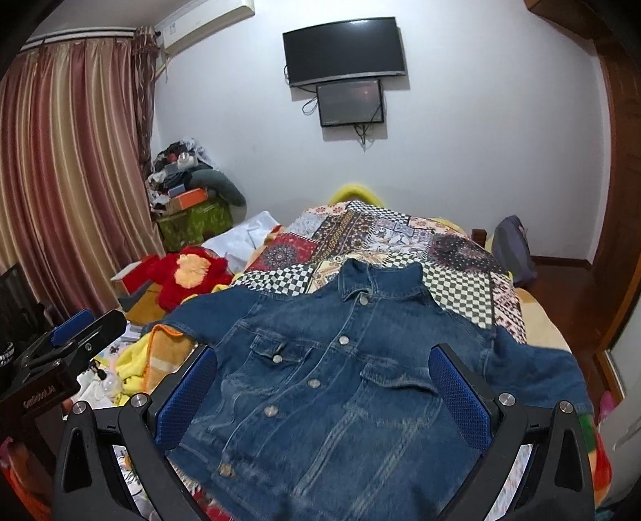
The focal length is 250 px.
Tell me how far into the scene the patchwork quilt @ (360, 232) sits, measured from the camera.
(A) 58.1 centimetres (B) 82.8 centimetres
(B) 82.8 centimetres
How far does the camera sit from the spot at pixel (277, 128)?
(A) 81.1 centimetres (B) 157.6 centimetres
(B) 157.6 centimetres
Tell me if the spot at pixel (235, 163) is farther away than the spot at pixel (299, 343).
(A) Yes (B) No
(A) Yes
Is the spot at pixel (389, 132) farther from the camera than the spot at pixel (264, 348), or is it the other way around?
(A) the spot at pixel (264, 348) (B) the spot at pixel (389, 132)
(B) the spot at pixel (389, 132)
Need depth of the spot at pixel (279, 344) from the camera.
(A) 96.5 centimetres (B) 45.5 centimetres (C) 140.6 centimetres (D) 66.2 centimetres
(B) 45.5 centimetres
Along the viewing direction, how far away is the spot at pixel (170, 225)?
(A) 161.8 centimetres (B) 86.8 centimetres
(A) 161.8 centimetres
